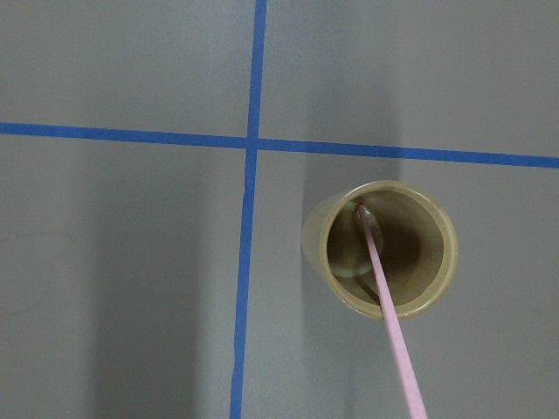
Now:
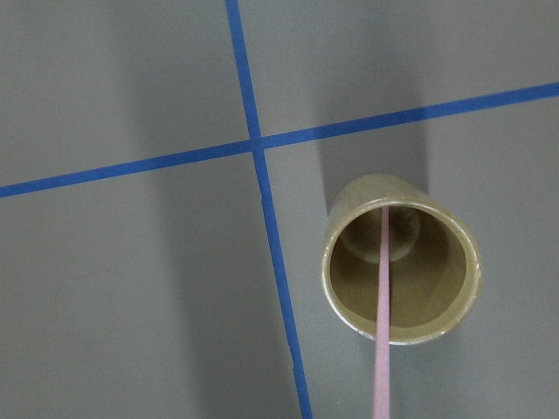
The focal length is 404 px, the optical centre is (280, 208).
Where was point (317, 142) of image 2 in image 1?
[306, 155]
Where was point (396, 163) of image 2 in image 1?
hidden
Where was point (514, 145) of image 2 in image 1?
[467, 196]
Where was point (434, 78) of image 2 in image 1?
[413, 127]
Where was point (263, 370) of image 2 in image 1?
[199, 373]
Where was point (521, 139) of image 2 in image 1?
[473, 192]
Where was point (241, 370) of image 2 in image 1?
[176, 369]
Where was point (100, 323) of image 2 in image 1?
[30, 290]
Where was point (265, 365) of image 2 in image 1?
[203, 367]
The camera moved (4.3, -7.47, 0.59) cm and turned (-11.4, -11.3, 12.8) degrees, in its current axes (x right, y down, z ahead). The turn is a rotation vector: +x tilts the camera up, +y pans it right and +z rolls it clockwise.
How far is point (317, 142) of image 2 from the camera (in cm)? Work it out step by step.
Same point in image 1: (306, 155)
Lens distortion: small
Corrected for the turn = (306, 155) rotated by (11.4, 11.3, -12.8) degrees = (368, 53)
Disparity in y = 53 - 142 = -89 px
Pixels from centre = 53 - 208 = -155 px
Depth = (focal length × move down - pixels from centre × move ahead) / disparity = (404 × (-7.47) - (-155) × 0.59) / (-89) = (-3017.88 - (-91.45)) / (-89) = -2926.43 / (-89) = 32.9 cm
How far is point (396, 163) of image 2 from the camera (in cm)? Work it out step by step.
Same point in image 1: hidden, so can't triangulate
Depth ≈ 32.3 cm
